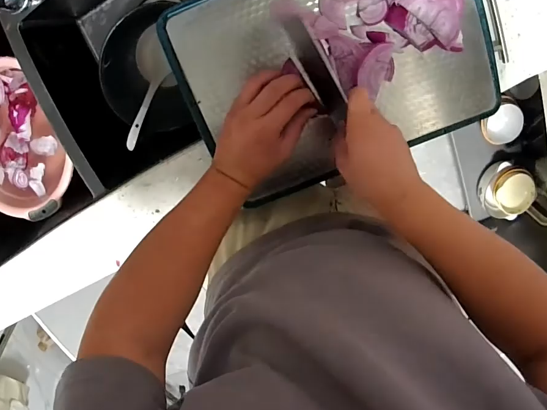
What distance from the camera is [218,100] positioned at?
0.457 m

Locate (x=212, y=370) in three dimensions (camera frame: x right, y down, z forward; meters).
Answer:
(-0.062, 0.155, 0.330)

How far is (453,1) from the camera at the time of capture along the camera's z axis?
0.384 m

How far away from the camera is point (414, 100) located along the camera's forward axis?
53.85 inches

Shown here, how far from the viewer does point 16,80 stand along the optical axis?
1.808 ft

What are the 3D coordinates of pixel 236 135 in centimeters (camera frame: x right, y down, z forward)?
(-4.1, -7.5, 40.5)

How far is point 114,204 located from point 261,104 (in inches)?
11.54

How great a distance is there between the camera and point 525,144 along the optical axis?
3.780 feet

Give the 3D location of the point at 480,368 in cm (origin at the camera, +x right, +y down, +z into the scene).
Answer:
(13.9, 11.7, 21.4)

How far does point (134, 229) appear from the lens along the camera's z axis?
0.551 m

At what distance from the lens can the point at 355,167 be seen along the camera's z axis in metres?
0.382

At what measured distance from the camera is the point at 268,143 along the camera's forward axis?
1.331ft

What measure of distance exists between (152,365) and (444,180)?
1.348 metres

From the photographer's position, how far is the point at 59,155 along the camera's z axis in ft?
2.033
